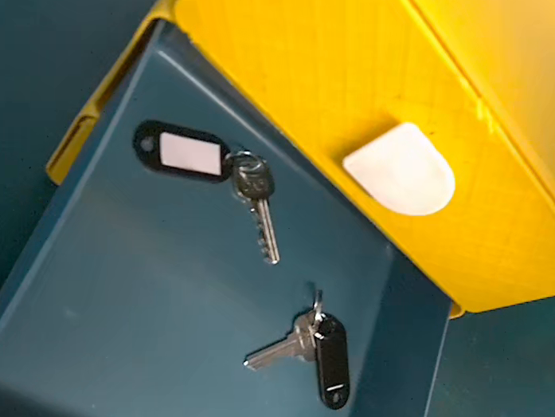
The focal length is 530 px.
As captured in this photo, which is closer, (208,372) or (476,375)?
(208,372)

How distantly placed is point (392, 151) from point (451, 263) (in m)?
0.067

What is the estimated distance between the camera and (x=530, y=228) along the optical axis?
7.78 inches

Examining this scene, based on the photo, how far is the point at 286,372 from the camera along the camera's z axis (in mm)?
263

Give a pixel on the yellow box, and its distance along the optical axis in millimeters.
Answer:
(384, 2), 161 millimeters

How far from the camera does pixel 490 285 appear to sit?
22.9cm

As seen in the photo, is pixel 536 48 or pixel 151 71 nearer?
pixel 536 48

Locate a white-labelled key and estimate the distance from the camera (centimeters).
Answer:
[210, 160], 26.3 centimeters

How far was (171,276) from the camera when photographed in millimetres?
244

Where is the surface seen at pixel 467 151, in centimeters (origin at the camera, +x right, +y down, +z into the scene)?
(6.7, -1.8, 18.4)

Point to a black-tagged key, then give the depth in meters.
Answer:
[326,351], 0.273 meters

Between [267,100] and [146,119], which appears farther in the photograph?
[146,119]

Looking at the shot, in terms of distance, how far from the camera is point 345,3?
6.53 inches

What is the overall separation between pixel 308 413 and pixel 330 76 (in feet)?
0.524

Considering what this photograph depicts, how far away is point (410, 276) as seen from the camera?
29.5 cm

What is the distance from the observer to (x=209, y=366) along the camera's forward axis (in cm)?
24.3

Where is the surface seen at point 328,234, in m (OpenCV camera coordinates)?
(0.030, 0.015, 0.295)

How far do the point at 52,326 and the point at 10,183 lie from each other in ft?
0.354

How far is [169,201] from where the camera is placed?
0.826ft

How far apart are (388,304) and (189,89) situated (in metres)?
0.147
